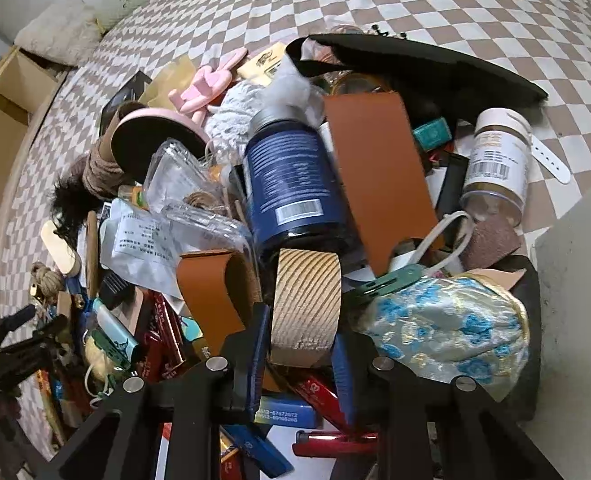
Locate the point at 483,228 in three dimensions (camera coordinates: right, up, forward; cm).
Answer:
(11.2, 0.7, 13.8)

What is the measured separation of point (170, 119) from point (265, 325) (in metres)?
0.158

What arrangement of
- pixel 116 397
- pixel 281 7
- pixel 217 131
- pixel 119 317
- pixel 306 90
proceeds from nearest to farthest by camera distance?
pixel 116 397 → pixel 306 90 → pixel 217 131 → pixel 119 317 → pixel 281 7

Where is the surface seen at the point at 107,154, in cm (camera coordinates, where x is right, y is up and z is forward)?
(-19.9, 9.1, 23.5)

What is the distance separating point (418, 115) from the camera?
7.23 inches

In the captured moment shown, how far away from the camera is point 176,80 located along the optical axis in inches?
12.01

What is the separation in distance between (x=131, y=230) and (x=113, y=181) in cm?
14.3

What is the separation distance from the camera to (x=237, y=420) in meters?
0.065

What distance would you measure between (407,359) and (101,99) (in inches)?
26.93

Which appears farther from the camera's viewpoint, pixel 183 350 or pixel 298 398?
pixel 183 350

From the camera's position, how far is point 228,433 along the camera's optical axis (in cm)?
17.3

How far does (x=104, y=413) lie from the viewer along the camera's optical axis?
0.050m

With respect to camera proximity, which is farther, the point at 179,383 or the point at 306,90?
the point at 306,90

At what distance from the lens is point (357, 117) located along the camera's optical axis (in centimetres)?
14.0

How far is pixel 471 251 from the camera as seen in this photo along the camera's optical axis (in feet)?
0.460

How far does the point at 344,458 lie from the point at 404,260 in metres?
0.150

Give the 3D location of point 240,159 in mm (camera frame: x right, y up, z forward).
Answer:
(-40, 58, 192)

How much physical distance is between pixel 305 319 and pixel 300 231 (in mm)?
41

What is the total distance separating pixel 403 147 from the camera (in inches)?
5.35

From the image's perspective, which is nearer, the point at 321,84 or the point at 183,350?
the point at 321,84

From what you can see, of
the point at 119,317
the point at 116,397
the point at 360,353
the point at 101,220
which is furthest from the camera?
the point at 101,220

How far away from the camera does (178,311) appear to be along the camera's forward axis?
0.187 m

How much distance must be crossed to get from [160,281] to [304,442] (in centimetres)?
15.5
